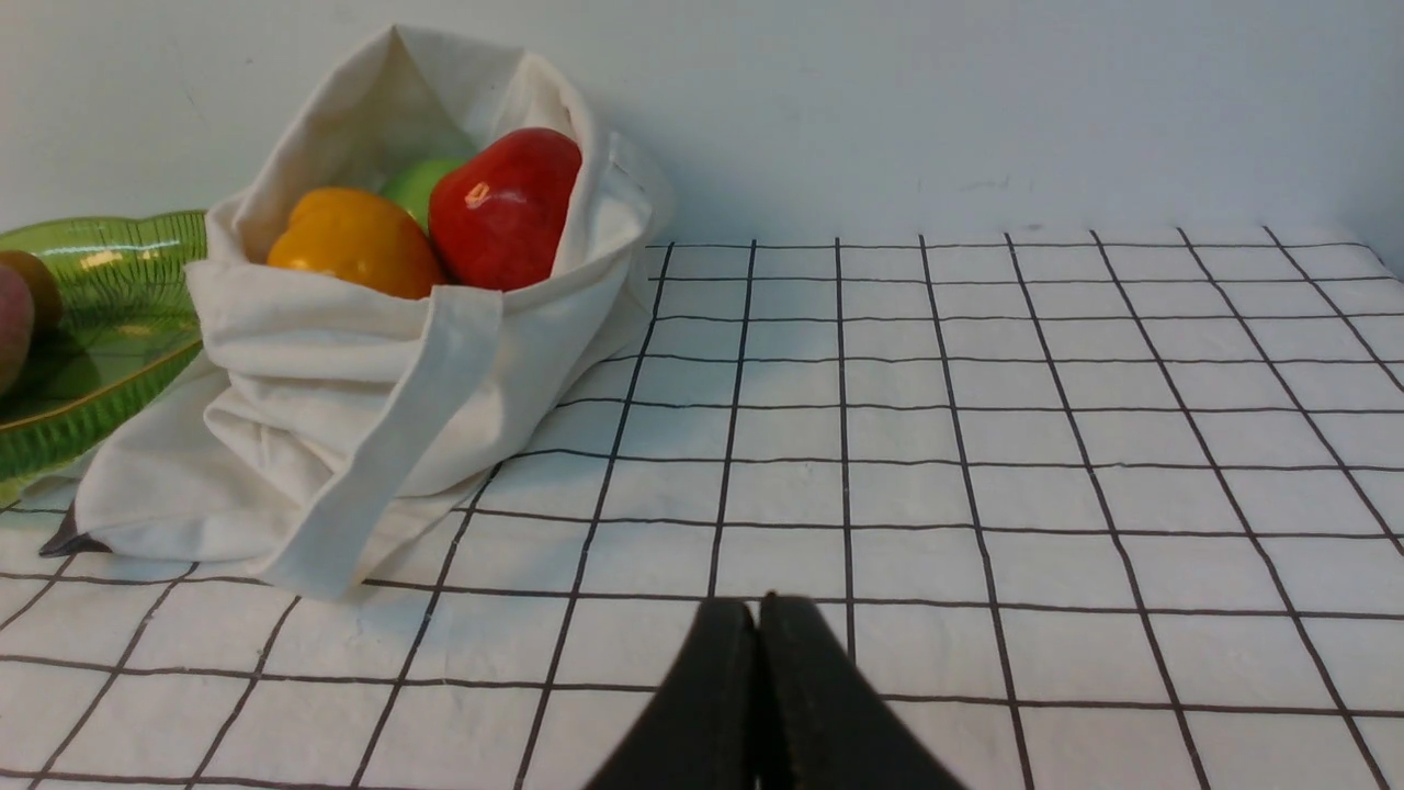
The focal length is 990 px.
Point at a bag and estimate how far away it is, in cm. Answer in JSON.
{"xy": [330, 363], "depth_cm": 37.5}
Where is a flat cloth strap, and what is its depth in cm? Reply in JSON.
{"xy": [384, 450], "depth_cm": 31.8}
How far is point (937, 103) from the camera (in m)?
0.538
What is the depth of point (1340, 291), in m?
0.510
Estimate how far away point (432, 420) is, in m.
0.332
